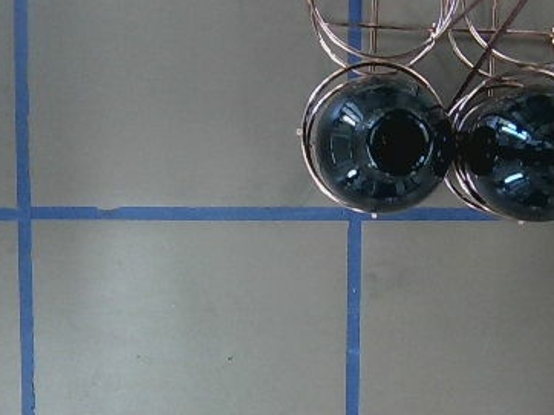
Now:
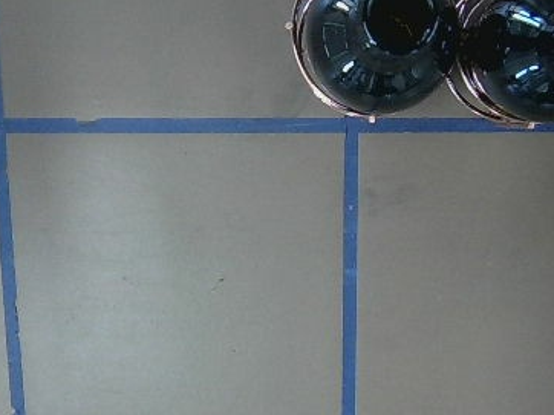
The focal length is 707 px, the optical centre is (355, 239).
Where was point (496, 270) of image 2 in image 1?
[492, 350]
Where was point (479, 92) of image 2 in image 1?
[472, 191]
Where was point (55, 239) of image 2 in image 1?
[74, 319]
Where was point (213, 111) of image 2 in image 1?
[226, 200]
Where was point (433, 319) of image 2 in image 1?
[433, 397]
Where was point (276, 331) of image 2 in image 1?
[281, 409]
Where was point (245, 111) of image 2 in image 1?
[256, 200]
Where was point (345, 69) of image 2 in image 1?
[349, 175]
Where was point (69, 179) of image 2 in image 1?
[89, 263]
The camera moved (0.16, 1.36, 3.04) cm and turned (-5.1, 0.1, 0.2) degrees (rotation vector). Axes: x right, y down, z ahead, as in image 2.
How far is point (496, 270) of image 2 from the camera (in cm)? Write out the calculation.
Same point in image 1: (492, 350)
Lens distortion: small
Without the rotation = (492, 350) rotated by (5.1, -0.1, -0.2) degrees = (490, 286)
Shift in y = 286 - 270 = 16 px
Pixels from centre = 286 - 239 = 47 px
Depth = (focal length * move down - pixels from centre * move ahead) / shift = (707 * 1.36 - 47 * 3.04) / 16 = (961.52 - 142.88) / 16 = 818.64 / 16 = 51.2 cm
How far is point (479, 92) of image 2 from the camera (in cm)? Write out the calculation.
Same point in image 1: (472, 191)
Lens distortion: small
Without the rotation = (472, 191) rotated by (5.1, -0.1, -0.2) degrees = (472, 127)
Shift in y = 127 - 92 = 35 px
Pixels from centre = 127 - 239 = -112 px
Depth = (focal length * move down - pixels from centre * move ahead) / shift = (707 * 1.36 - (-112) * 3.04) / 35 = (961.52 - (-340.48)) / 35 = 1302 / 35 = 37.2 cm
